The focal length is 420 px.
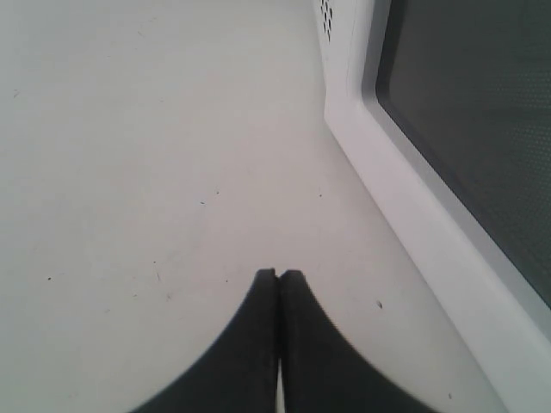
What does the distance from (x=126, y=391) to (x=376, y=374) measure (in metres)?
0.18

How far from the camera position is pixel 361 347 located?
23.4 centimetres

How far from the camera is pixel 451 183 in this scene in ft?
0.75

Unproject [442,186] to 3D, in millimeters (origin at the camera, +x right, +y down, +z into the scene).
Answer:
(93, -1, 234)

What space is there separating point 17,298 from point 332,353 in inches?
9.48

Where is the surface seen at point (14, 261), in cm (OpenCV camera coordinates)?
(-16.5, 4.7, 27.1)

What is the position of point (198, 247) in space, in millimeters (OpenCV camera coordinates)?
(-50, 40, 283)

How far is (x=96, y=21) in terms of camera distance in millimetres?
557

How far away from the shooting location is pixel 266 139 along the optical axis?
37.5cm

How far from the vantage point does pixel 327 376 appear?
68 millimetres

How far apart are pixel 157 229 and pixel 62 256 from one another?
60 mm

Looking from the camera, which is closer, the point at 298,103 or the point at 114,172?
the point at 114,172

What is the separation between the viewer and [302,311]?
0.09 m

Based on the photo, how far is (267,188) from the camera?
0.33 metres

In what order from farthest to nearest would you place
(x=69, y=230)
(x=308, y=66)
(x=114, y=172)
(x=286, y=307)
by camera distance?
(x=308, y=66) → (x=114, y=172) → (x=69, y=230) → (x=286, y=307)

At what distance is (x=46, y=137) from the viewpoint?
371 mm

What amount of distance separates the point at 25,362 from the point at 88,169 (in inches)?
6.25

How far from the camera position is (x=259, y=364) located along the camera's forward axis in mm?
72

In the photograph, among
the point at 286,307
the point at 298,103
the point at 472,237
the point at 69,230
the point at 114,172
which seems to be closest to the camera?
the point at 286,307

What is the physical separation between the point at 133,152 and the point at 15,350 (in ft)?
0.57

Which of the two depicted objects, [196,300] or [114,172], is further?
[114,172]

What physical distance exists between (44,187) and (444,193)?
28.2 centimetres

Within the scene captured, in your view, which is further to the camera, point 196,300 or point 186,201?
point 186,201
